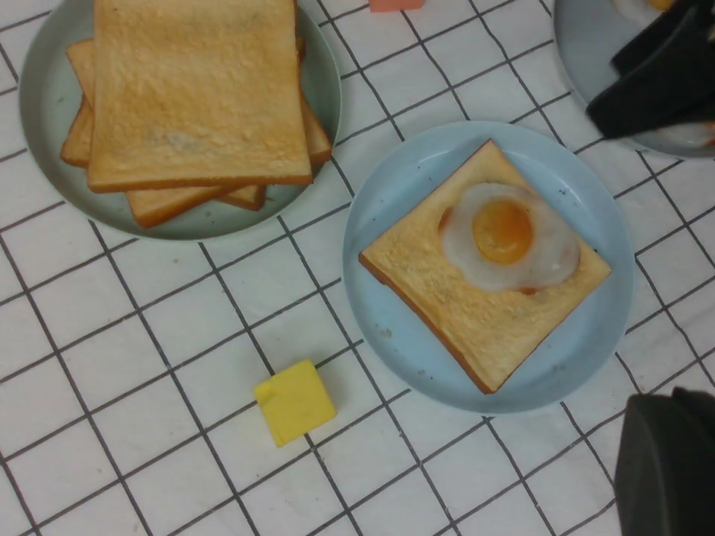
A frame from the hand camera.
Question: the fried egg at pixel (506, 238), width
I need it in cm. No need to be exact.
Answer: 8 cm.

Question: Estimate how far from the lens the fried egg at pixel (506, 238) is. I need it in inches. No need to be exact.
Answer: 16 in.

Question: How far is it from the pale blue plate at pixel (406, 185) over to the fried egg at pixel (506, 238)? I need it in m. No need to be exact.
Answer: 0.07 m.

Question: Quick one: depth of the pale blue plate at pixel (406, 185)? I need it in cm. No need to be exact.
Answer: 44 cm.

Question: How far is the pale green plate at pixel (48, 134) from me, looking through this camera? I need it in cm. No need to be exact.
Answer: 41 cm.

